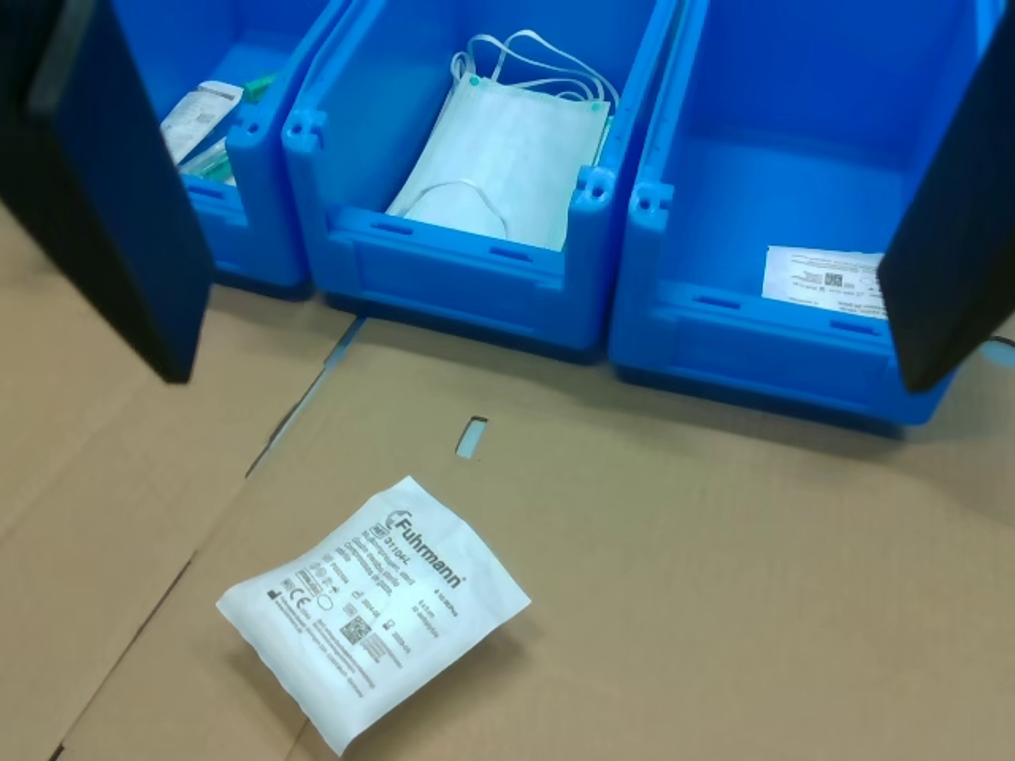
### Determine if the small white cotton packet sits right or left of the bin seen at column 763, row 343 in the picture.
left

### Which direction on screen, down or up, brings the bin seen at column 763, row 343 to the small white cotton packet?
down

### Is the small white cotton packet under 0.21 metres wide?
yes

